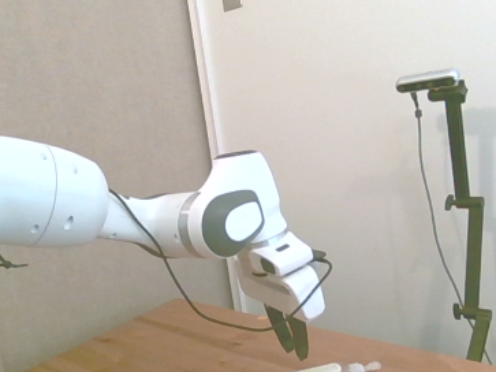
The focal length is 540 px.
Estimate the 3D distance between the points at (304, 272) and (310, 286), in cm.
2.2
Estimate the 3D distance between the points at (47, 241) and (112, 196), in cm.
17.7
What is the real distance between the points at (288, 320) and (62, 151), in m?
0.442
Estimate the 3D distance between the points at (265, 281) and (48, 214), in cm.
39.9
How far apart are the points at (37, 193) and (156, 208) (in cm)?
26.4
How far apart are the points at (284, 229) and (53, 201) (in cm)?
37.0
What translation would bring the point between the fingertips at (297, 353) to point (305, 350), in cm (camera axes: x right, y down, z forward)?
1.2, -0.9, -2.2
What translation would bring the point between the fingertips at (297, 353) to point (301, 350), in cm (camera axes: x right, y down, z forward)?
0.5, -1.0, -2.7
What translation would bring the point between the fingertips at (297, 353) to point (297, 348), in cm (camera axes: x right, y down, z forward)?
-0.3, -1.6, -3.4
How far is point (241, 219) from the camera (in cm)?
72.1
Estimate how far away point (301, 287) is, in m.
0.764
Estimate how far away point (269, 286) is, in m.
0.839
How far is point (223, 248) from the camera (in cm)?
71.2
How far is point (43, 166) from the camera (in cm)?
52.3
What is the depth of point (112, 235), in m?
0.720
